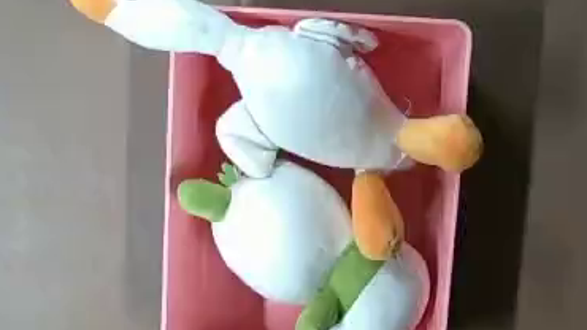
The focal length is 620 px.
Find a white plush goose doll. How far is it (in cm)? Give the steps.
Pixel: (313, 102)
Edges: (218, 134), (317, 19)
Size in pixels = sqrt((317 - 218)**2 + (134 - 19)**2) = 152 px
True size ~ 12.9 cm
Distance = focal length * true size / size in pixels = 620 * 12.9 / 152 = 52.6 cm
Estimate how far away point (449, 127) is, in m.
0.46
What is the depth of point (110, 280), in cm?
62.6
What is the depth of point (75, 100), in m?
0.61
